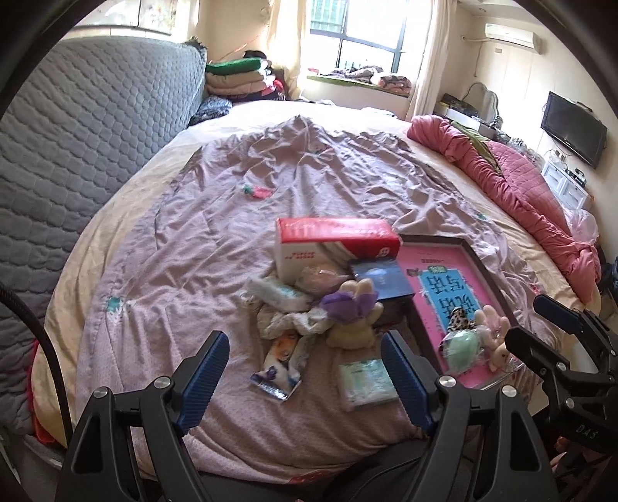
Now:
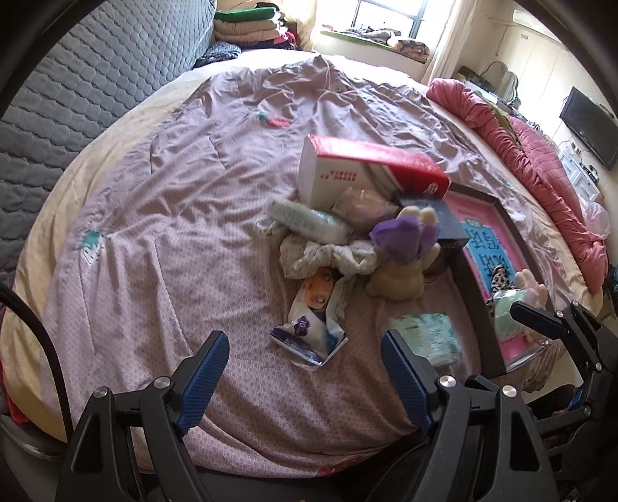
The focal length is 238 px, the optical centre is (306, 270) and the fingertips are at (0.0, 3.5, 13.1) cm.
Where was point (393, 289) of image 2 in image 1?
[346, 341]
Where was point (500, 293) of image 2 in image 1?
[452, 334]
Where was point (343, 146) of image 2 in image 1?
[305, 228]
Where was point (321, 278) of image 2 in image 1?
[287, 337]
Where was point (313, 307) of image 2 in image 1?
[281, 359]
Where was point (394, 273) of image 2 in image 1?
[344, 330]
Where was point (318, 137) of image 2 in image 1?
[286, 219]
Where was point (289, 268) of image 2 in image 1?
[263, 332]
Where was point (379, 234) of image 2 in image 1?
[325, 305]
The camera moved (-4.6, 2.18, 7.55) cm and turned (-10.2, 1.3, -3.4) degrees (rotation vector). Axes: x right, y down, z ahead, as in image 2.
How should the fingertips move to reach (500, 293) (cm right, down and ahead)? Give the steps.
Same point in image 1: (452, 334)
Lens distortion: too large to triangulate
Depth by eye ≈ 21.6 cm
Right of the camera ≈ 23.5 cm
Down from the camera ≈ 2.8 cm
From the fingertips = (right, down, depth) − fingertips = (23.5, 2.8, 21.6) − (0.0, 3.5, 13.1) = (23.5, -0.7, 8.5) cm
Between the fingers? no
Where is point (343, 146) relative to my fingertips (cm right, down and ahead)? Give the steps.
Same point in image 1: (305, 228)
Lens distortion: too large to triangulate
Depth by eye ≈ 23.7 cm
Right of the camera ≈ 4.2 cm
Down from the camera ≈ -13.8 cm
From the fingertips = (right, down, depth) − fingertips = (4.2, -13.8, 23.7) − (0.0, 3.5, 13.1) = (4.2, -17.3, 10.6) cm
Between the fingers? no
